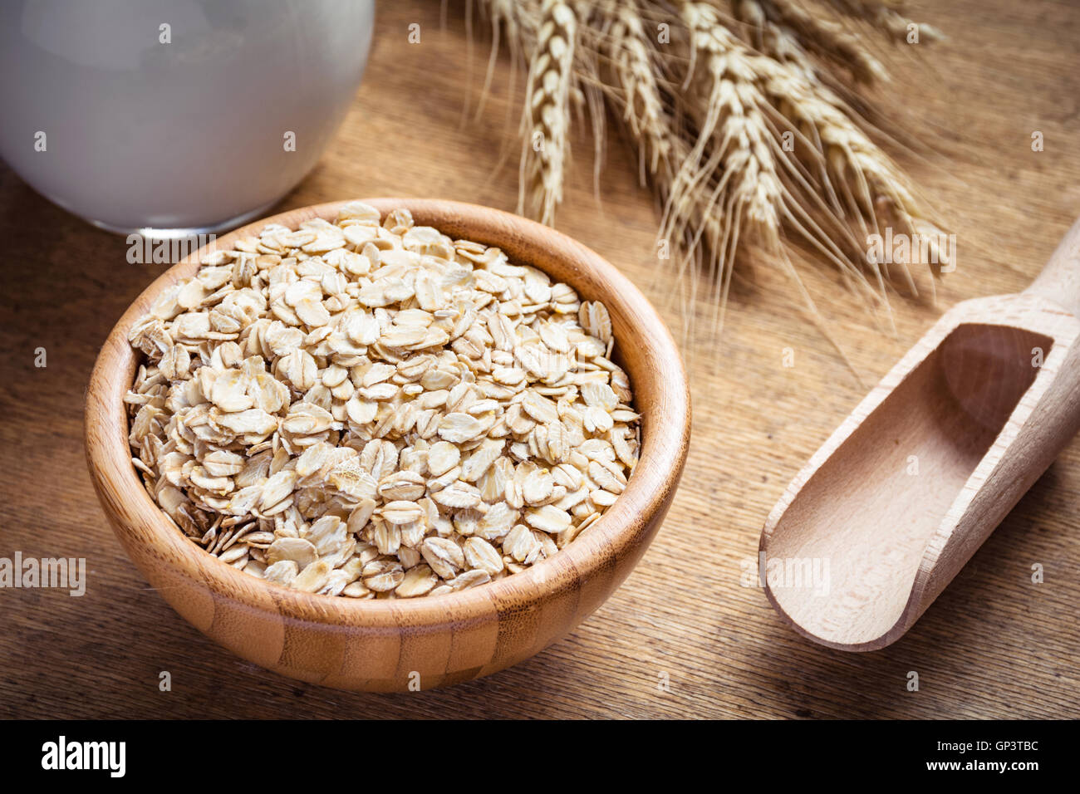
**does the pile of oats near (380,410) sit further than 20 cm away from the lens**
Yes

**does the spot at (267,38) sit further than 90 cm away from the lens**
No

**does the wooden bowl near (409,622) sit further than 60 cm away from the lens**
No

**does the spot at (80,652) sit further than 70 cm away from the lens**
No

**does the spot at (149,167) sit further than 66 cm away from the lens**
No

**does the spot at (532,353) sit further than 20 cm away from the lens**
Yes

